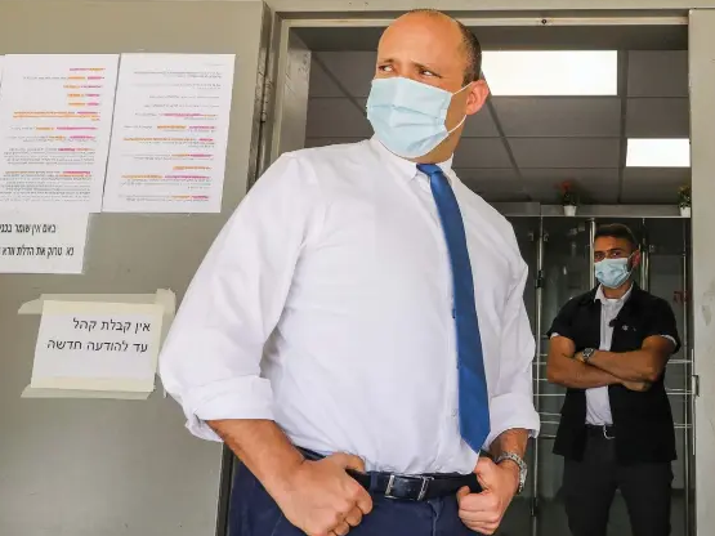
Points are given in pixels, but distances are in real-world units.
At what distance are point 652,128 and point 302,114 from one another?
3167 millimetres

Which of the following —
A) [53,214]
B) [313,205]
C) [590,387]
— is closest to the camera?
[313,205]

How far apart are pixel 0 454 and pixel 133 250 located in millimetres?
575

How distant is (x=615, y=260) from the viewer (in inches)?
131

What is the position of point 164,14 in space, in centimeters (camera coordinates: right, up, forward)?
(-51, 67, 205)

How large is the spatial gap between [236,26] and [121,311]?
790 millimetres

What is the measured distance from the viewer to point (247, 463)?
1.11 metres

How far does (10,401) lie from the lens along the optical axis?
6.10 ft

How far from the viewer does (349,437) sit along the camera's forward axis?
47.9 inches

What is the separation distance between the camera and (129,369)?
1.84 m

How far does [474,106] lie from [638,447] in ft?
6.24

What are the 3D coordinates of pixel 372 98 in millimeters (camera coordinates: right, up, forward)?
(29, 318, 1462)

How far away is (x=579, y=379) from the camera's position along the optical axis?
3.13m

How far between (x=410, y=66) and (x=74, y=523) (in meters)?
1.27

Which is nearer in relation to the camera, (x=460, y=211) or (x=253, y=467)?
(x=253, y=467)

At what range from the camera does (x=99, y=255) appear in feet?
6.28

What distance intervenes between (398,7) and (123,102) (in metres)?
0.75

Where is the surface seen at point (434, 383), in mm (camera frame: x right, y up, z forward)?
(126, -188, 1272)

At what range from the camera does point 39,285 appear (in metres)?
1.91

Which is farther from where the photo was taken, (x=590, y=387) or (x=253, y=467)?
(x=590, y=387)

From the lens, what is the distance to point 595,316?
3350 mm

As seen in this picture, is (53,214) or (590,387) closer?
(53,214)

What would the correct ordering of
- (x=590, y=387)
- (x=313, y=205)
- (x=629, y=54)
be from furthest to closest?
(x=629, y=54) → (x=590, y=387) → (x=313, y=205)
